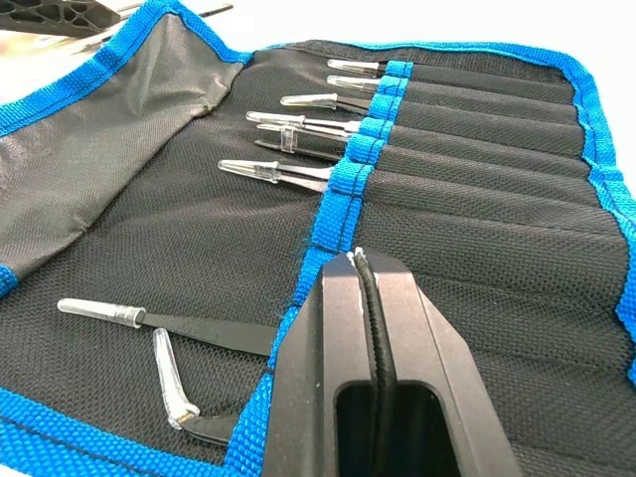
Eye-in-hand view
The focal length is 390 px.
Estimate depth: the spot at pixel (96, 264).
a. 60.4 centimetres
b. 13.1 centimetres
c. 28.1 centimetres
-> b
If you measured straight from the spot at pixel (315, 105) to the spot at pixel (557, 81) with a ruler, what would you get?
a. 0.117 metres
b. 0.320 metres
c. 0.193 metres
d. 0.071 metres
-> a
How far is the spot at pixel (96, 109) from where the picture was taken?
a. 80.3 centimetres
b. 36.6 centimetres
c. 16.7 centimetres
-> c
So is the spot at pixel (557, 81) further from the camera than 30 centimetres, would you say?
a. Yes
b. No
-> b
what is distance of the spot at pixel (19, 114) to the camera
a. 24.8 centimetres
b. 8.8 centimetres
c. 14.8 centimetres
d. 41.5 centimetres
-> c
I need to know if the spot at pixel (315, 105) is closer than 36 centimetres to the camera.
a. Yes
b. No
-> a
